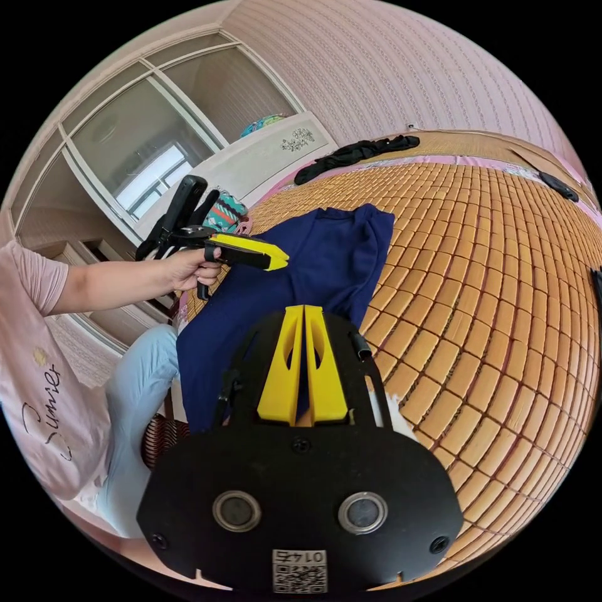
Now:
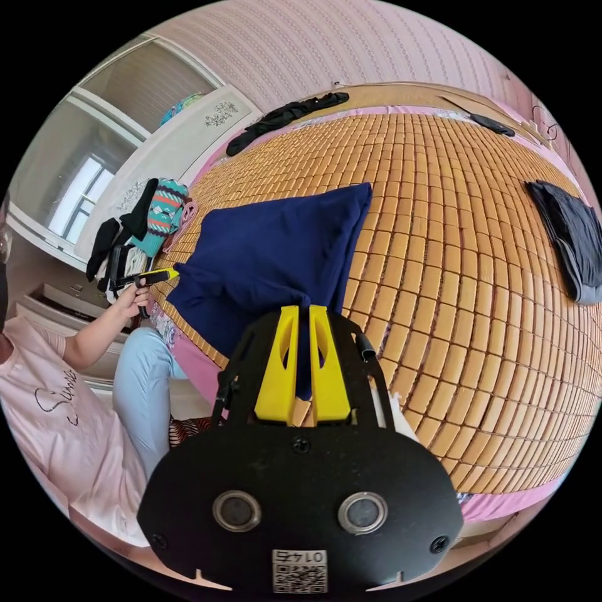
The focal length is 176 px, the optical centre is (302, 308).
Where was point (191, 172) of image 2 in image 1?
[259, 192]
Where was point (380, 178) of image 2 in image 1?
[430, 245]
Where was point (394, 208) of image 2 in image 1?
[434, 292]
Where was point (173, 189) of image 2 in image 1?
[230, 206]
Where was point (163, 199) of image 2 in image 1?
[219, 213]
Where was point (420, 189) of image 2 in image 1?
[475, 269]
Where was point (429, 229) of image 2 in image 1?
[471, 334]
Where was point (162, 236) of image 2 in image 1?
hidden
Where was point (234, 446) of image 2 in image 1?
on the gripper
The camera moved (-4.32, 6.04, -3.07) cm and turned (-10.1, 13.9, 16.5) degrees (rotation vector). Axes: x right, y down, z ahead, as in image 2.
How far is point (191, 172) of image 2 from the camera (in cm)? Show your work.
Match in image 1: (259, 192)
Lens distortion: too large to triangulate
Depth ≈ 84.1 cm
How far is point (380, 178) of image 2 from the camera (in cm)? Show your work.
Match in image 1: (430, 245)
Lens distortion: too large to triangulate
Depth ≈ 23.1 cm
